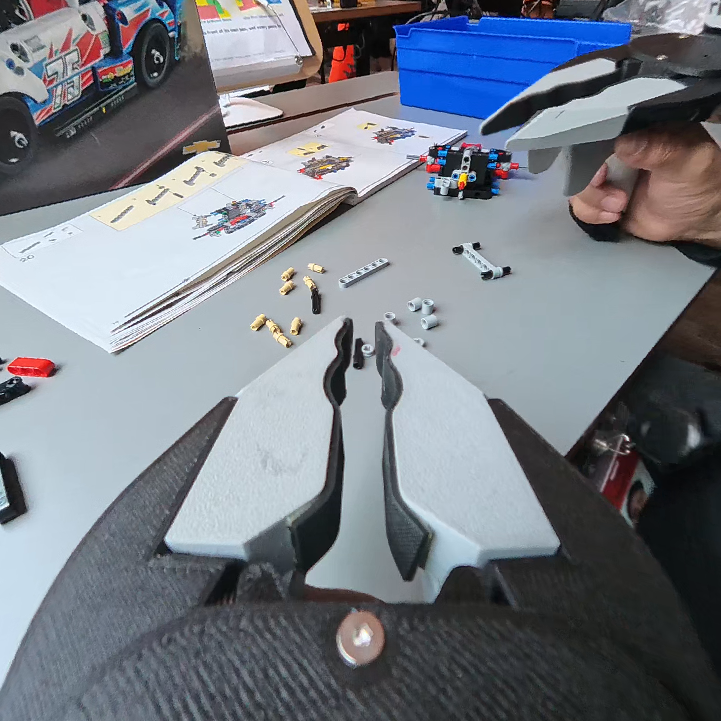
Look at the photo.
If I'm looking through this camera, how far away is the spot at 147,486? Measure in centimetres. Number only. 7.4
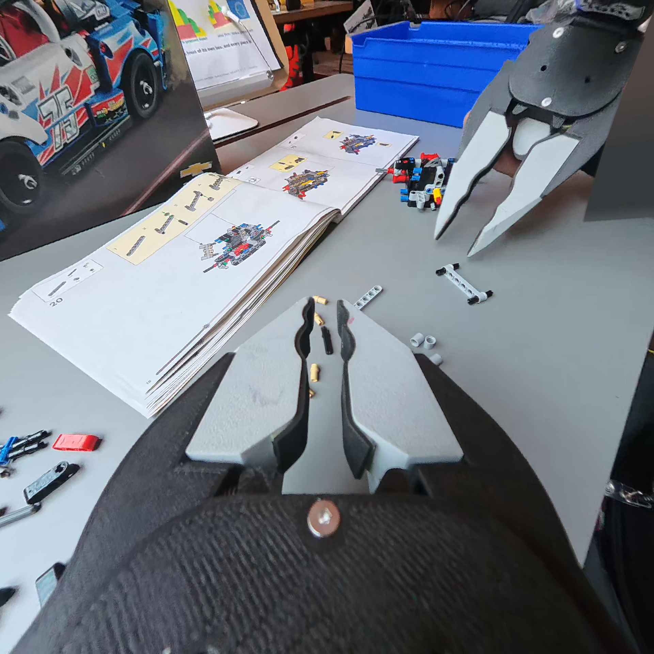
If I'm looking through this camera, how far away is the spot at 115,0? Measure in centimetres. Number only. 24.0
